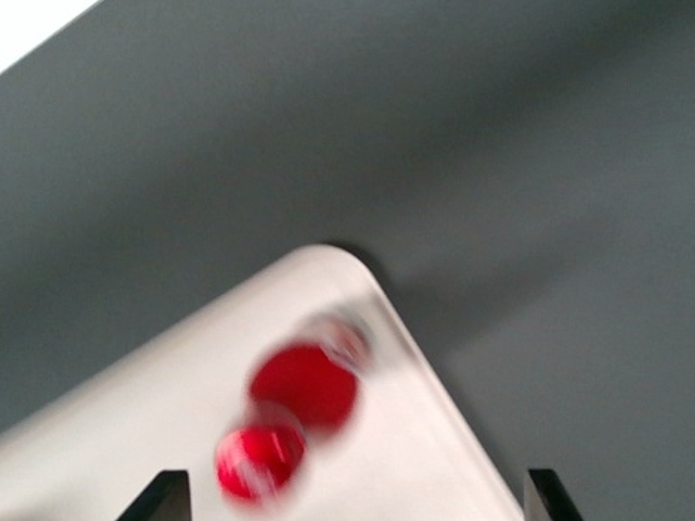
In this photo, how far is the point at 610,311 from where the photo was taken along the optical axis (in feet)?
1.131

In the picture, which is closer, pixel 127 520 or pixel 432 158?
pixel 127 520

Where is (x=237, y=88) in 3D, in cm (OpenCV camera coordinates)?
(-6.7, -10.5, 35.9)

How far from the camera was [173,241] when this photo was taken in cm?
36.5

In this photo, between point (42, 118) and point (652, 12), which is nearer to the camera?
point (652, 12)

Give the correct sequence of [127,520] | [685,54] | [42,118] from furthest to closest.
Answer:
[42,118]
[685,54]
[127,520]

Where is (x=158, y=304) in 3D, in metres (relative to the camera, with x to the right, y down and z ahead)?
(-0.118, 0.028, 0.367)

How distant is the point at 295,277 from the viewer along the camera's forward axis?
35.8 centimetres

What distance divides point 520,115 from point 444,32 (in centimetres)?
6.8

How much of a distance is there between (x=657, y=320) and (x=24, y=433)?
40.9 centimetres

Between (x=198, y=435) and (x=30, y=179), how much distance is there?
0.191 meters

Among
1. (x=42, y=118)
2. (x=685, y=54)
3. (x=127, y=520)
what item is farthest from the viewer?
(x=42, y=118)

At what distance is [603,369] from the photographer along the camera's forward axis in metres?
0.347

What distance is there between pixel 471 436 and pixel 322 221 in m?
0.164

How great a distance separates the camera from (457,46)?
34.7 centimetres

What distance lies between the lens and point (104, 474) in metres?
0.372

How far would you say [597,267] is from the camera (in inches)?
13.56

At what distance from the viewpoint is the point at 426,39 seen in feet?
1.143

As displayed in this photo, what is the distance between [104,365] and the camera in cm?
37.2

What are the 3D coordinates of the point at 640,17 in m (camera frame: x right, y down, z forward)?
(0.176, -0.147, 0.337)

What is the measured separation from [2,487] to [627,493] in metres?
0.403

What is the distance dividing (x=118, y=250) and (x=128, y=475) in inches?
5.67
